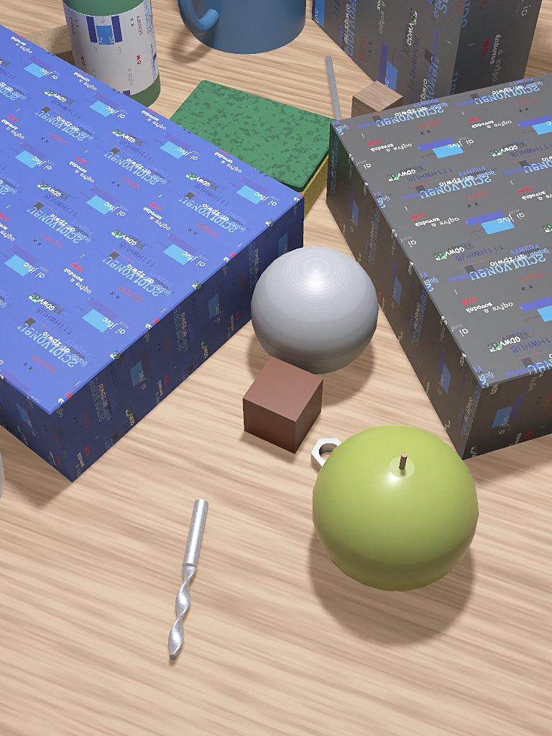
Which is further off, the ball or the driver bit located at x=333, y=88?
driver bit

Please work out how wide the ball is. In cm, please. Number only.
6.4

